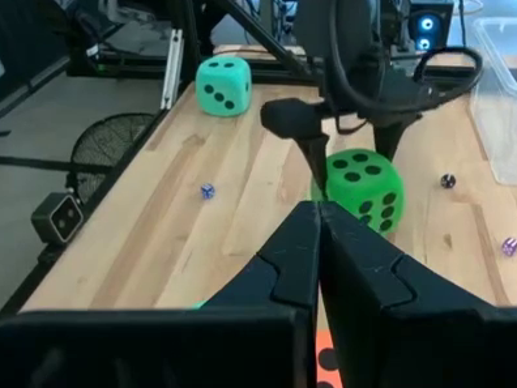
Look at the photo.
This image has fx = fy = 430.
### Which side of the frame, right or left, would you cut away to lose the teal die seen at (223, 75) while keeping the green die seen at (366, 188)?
Left.

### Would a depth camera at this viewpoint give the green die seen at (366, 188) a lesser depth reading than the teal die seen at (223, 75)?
Yes.

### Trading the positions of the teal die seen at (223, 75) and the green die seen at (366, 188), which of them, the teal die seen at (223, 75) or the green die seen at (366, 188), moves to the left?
The green die.

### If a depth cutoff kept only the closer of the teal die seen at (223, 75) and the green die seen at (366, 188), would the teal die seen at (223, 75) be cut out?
Yes.

